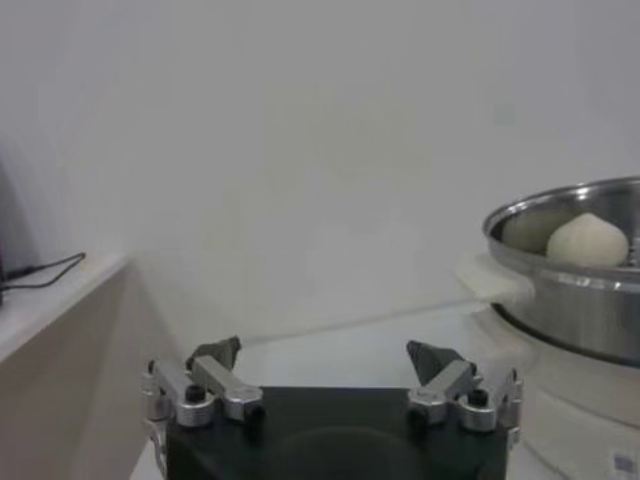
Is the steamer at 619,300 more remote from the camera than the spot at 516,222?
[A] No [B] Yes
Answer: [A]
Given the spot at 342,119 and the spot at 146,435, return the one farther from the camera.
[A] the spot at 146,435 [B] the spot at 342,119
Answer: [A]
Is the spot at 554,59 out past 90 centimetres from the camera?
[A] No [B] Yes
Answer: [A]
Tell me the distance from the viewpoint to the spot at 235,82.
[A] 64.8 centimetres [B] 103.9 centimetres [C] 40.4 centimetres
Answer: [A]
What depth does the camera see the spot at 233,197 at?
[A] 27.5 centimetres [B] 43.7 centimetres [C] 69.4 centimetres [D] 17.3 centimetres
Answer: [C]
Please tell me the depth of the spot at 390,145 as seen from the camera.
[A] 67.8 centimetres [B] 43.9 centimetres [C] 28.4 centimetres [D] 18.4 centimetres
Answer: [A]
